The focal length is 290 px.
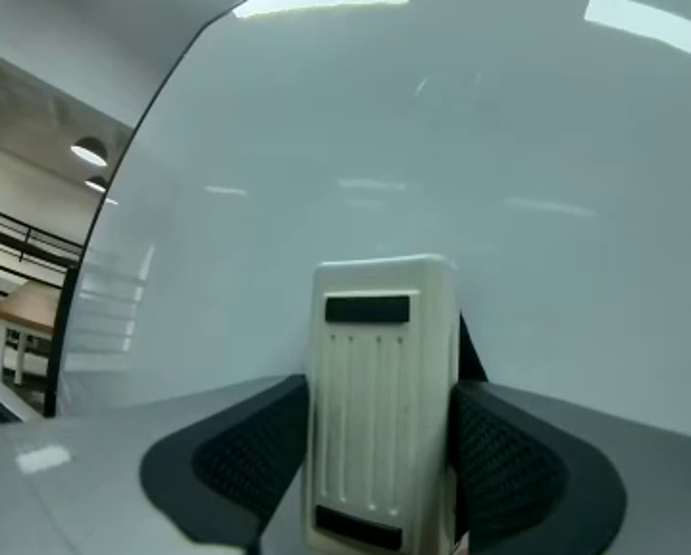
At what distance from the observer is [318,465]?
0.335 ft

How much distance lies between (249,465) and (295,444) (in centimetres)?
2.7

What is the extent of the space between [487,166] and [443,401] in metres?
0.118

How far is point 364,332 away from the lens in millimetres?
100

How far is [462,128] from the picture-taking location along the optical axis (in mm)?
147

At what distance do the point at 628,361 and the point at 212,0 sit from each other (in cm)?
288.9

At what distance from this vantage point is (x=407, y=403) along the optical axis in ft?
0.304

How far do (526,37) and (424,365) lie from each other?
0.723 feet

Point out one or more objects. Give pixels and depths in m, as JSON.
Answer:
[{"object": "cream ribbed eraser", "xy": [382, 405], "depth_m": 0.096}, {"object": "whiteboard", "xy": [628, 193], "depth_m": 0.098}]

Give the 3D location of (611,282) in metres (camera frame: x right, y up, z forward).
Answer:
(0.117, -0.006, 0.100)

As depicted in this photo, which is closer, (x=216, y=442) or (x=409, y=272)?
(x=216, y=442)

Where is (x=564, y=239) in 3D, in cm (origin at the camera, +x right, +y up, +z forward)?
(10.1, 1.5, 11.2)

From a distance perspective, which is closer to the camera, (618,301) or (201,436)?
(201,436)

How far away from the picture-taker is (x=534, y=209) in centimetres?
12.1

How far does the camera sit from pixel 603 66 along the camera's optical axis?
0.107 m

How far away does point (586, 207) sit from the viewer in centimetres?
10.8

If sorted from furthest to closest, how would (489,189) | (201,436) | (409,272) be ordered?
(489,189) → (409,272) → (201,436)

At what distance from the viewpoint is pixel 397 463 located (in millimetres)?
91
